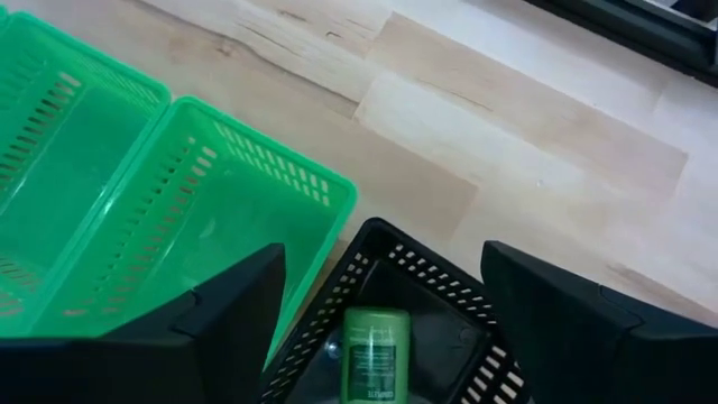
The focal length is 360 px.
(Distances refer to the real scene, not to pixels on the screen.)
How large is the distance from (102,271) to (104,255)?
0.011 metres

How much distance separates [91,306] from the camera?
20.5cm

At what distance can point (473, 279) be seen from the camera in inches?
7.03

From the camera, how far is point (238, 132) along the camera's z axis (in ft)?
0.637

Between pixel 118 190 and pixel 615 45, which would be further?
pixel 615 45

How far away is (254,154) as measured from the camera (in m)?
0.215

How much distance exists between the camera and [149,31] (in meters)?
0.269

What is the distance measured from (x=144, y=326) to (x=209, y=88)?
0.234 metres

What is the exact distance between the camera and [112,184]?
0.622 ft

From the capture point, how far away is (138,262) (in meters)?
0.224

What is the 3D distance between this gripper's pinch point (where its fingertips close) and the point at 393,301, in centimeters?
12.7

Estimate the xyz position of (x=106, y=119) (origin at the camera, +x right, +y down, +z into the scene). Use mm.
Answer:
(-174, -57, 252)

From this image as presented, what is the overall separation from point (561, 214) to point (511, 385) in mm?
115

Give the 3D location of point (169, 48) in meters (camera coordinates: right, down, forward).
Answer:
(-0.137, -0.112, 0.266)

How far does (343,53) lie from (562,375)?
24.0cm

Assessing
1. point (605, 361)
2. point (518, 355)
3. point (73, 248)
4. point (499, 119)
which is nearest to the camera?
point (605, 361)

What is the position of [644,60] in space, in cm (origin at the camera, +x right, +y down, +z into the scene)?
(20.0, -9.8, 25.2)

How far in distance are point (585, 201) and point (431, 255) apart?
0.417ft

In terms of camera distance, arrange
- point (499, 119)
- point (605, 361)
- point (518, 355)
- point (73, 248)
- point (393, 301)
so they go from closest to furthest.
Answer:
point (605, 361)
point (518, 355)
point (73, 248)
point (393, 301)
point (499, 119)

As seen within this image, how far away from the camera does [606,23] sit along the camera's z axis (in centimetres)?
24.7

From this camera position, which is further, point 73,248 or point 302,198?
point 302,198

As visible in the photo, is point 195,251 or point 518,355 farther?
point 195,251

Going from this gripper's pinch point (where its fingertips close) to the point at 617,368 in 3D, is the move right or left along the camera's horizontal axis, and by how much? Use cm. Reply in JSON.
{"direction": "right", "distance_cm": 3.3}

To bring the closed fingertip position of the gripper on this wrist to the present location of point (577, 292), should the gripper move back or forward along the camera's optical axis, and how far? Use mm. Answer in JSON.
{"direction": "back", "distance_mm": 37}

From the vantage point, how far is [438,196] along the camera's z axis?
0.240 metres

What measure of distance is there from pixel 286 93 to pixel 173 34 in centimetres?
9.9

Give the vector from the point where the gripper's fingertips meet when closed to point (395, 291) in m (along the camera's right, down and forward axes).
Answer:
(0.014, 0.038, 0.120)
